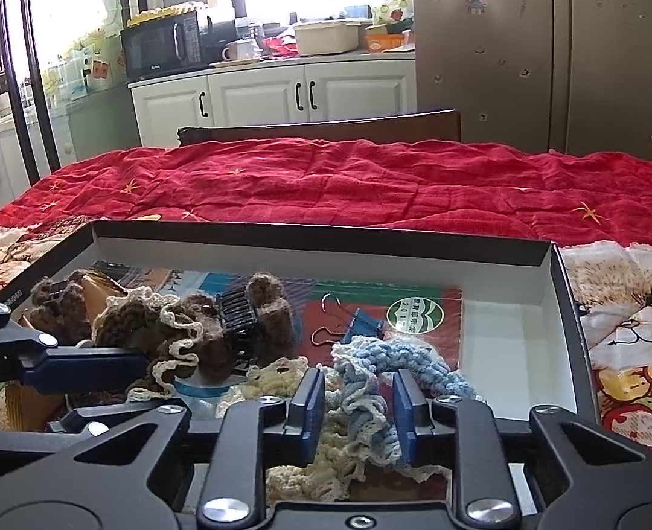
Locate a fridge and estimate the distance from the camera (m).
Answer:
(555, 11), 0.955 m

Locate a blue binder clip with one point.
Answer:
(363, 322)

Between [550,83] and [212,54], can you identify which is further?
[212,54]

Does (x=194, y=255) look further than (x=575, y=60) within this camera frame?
No

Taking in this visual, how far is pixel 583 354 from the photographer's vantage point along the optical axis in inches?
5.64

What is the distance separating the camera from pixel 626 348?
187mm

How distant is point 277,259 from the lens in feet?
0.873

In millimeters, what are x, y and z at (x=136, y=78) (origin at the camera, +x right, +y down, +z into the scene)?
(-915, -883, 1877)

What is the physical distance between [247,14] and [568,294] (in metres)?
2.265

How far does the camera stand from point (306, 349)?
21.3 cm

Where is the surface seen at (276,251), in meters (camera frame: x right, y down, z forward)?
(-0.029, -0.008, 0.266)

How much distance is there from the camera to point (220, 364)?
19.3 cm

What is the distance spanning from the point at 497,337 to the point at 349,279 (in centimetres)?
9.0

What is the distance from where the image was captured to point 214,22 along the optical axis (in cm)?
175.0

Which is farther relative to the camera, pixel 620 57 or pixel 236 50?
pixel 236 50

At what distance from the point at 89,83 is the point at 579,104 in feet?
6.579

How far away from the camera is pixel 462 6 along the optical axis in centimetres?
103.5

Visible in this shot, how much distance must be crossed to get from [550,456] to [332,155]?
0.433m

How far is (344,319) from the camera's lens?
0.228 m
